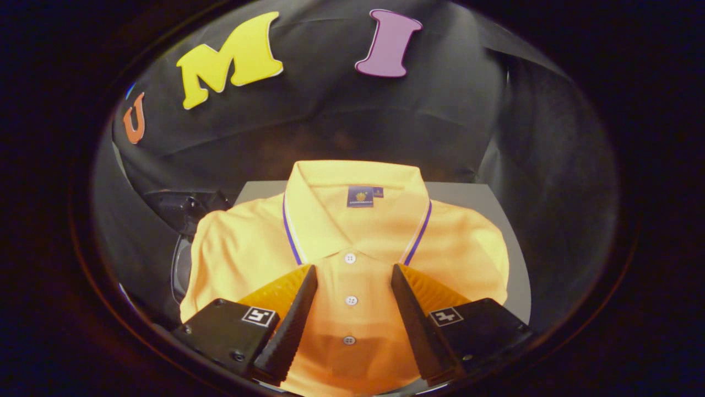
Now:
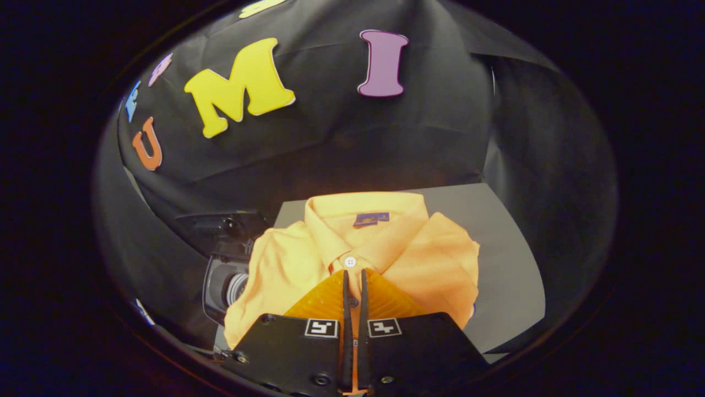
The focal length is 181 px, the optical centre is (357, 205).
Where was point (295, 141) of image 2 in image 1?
[278, 116]
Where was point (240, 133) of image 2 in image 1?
[220, 104]
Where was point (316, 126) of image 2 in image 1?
[304, 100]
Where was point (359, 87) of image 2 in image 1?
[357, 63]
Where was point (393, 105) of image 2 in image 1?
[392, 88]
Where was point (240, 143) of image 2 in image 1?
[219, 115]
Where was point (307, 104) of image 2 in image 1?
[296, 77]
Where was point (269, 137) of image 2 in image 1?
[251, 109]
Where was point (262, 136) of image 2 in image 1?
[244, 108]
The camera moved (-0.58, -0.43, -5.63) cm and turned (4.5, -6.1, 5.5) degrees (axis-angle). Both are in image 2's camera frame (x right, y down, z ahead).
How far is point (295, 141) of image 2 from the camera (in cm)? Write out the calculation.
Same point in image 1: (278, 116)
Lens distortion: too large to triangulate
Depth by eye ≈ 52.6 cm
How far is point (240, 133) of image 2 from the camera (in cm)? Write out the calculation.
Same point in image 1: (220, 104)
Lens distortion: too large to triangulate
Depth by eye ≈ 44.6 cm
